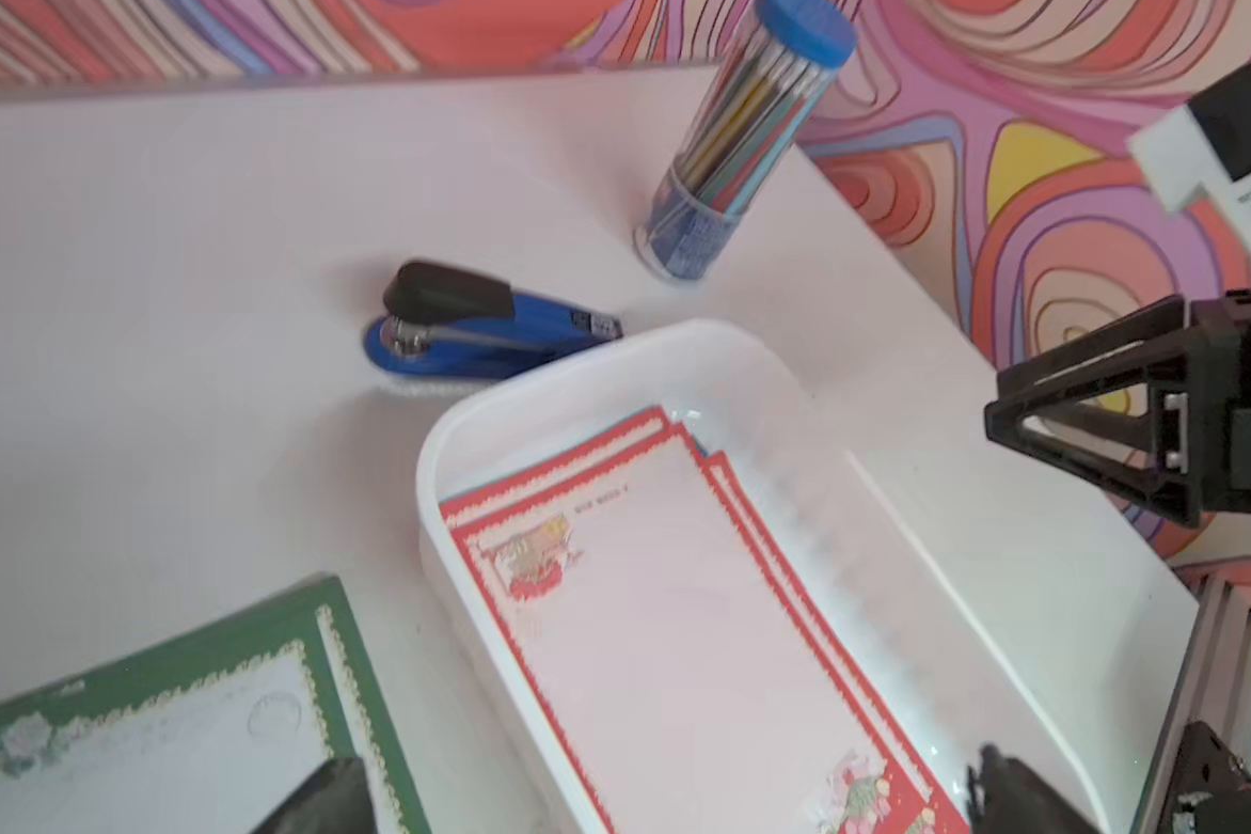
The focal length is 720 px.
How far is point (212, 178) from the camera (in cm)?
42.4
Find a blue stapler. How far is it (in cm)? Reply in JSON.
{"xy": [459, 329], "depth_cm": 40.2}
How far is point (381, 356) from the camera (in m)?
0.405
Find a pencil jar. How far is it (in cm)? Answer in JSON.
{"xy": [779, 71], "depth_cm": 44.4}
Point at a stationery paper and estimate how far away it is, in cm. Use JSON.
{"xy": [743, 756], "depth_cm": 37.0}
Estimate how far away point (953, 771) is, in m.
0.416
